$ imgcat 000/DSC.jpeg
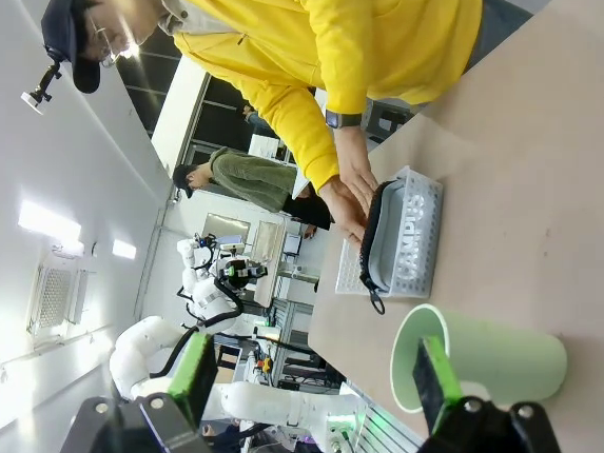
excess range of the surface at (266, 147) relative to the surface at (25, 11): 3.52 m
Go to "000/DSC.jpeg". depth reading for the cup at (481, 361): 0.25 m
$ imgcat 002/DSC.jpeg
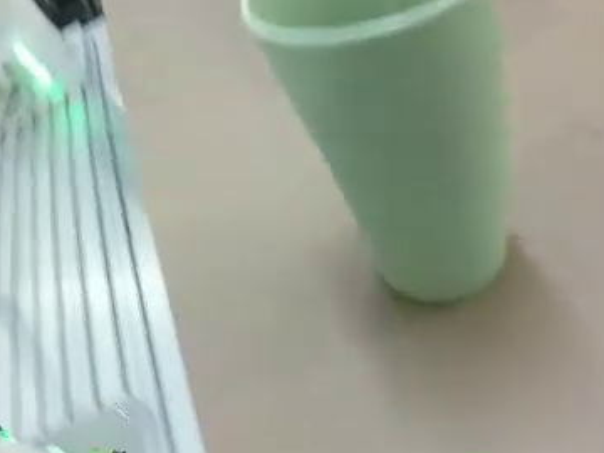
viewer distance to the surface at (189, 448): 0.41 m
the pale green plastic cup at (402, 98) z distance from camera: 0.19 m
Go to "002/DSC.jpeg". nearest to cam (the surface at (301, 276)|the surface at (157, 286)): the surface at (301, 276)
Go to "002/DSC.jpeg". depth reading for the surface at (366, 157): 0.21 m
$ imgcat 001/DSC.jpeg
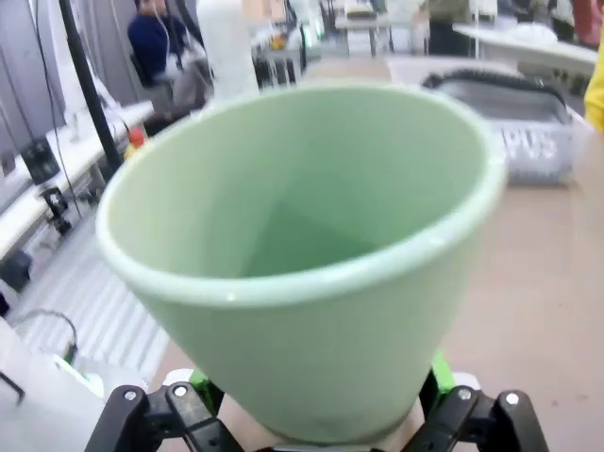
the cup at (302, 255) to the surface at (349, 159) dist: 0.04 m
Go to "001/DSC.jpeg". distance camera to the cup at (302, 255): 0.13 m
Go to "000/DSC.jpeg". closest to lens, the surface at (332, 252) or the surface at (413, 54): the surface at (413, 54)
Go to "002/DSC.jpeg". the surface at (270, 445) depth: 0.27 m
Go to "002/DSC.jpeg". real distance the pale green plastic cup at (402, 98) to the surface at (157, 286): 0.39 m
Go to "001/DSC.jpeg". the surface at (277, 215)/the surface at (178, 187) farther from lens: the surface at (277, 215)
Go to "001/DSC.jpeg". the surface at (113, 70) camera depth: 3.10 m
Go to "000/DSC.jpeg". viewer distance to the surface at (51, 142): 2.22 m
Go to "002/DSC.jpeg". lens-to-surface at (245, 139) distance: 0.42 m
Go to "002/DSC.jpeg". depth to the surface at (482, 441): 0.24 m
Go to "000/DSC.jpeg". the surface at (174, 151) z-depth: 5.59 m
